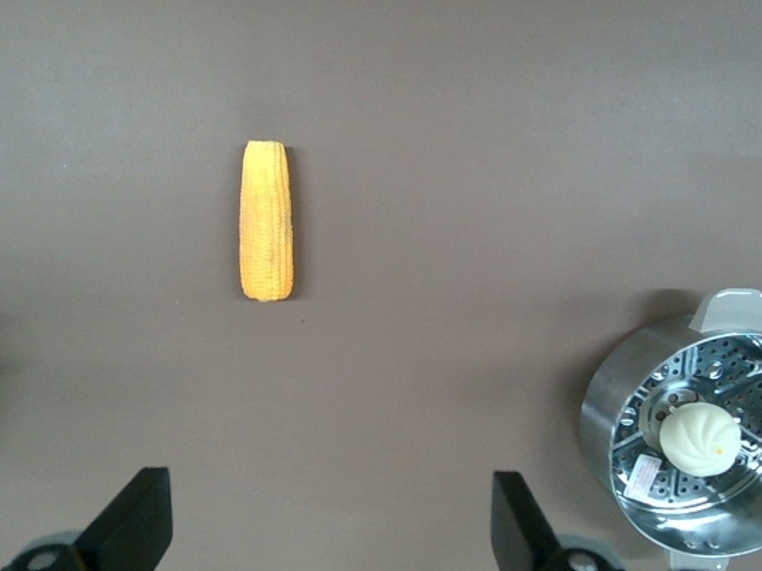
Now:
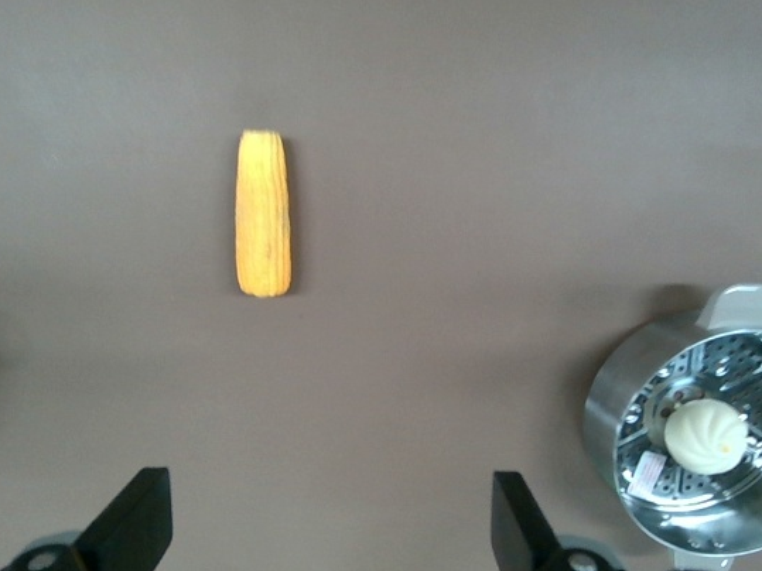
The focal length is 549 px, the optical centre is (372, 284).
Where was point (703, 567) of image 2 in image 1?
[699, 567]
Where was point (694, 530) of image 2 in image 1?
[690, 532]
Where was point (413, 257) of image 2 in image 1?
[412, 263]
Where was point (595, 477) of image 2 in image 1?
[592, 479]
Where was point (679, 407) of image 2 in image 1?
[673, 410]
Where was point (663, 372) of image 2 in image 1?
[658, 375]
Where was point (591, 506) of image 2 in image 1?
[588, 509]
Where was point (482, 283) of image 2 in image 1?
[480, 288]
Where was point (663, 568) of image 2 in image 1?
[661, 569]
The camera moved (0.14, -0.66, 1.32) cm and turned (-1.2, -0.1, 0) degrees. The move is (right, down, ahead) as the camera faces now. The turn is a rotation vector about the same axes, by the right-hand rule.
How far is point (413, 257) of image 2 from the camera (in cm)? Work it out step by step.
In image 1: (412, 263)
Lens distortion: small
With the camera's turn undone = (412, 263) rotated by (1.2, 0.1, 0) degrees = (413, 251)
Parallax in y = 251 − 257 = -6 px, too small to triangulate
Depth by eye ≈ 55.6 cm
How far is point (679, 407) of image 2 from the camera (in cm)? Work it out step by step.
In image 1: (673, 410)
Lens distortion: small
With the camera's turn undone = (673, 410) rotated by (1.2, 0.1, 0) degrees = (673, 398)
Parallax in y = 398 − 407 = -9 px, too small to triangulate
Depth by eye ≈ 58.7 cm
